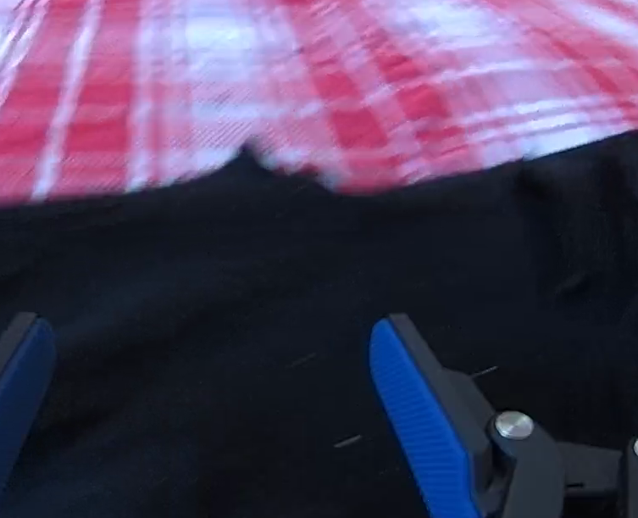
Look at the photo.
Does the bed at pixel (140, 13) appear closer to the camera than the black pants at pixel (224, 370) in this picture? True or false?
False.

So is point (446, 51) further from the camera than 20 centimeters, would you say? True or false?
True.

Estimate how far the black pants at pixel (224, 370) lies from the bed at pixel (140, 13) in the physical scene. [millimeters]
That's roughly 266 millimeters.

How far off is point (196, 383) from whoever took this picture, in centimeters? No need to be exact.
Its depth is about 15 centimeters.

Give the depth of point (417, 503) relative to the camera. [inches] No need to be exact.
Point (417, 503) sits about 5 inches away.

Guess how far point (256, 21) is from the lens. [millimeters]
About 315 millimeters from the camera.

